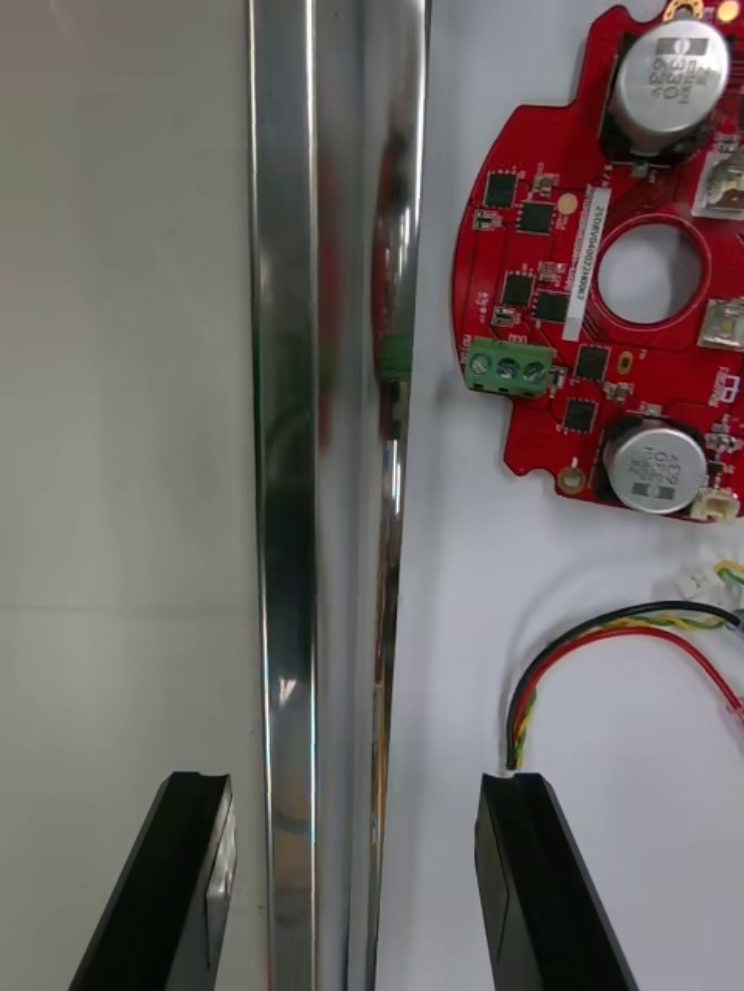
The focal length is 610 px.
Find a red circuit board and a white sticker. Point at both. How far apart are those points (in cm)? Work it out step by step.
Red circuit board: at (667, 369), depth ~ 11.7 cm
White sticker: at (595, 211), depth ~ 11.4 cm
Difference across the image ~ 3.3 cm
Depth difference = 11.7 - 11.4 = 0.3 cm
Distance = sqrt(difference across the image**2 + depth difference**2) = sqrt(3.3**2 + 0.3**2) = 3.3 cm
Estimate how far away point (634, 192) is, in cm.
11.1
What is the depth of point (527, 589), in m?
0.140
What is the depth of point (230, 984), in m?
0.187
